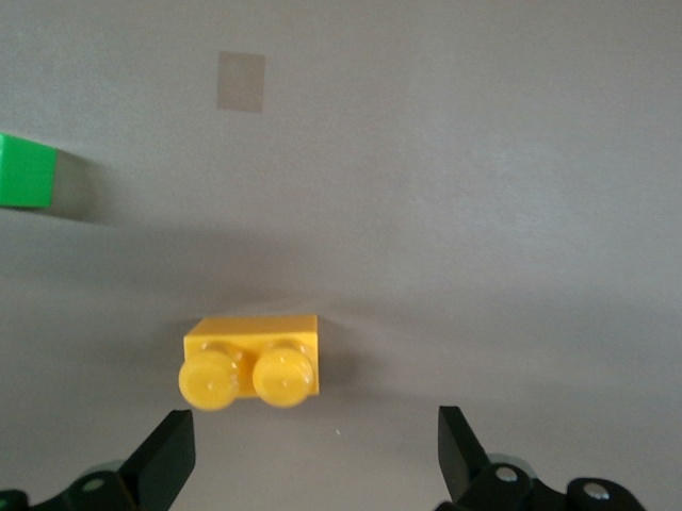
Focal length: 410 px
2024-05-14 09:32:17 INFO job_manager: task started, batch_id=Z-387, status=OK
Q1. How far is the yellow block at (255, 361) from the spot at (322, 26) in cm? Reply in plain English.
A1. distance from the yellow block at (255, 361) to the spot at (322, 26) is roughly 17.5 centimetres

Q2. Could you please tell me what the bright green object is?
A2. It appears to be a green block, only partly in view.

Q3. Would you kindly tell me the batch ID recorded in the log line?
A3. Z-387

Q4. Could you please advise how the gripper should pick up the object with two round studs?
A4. Close the fingers gently on its flat left and right sides, keeping clear of the studs.

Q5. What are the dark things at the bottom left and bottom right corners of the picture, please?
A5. The gripper's black fingers

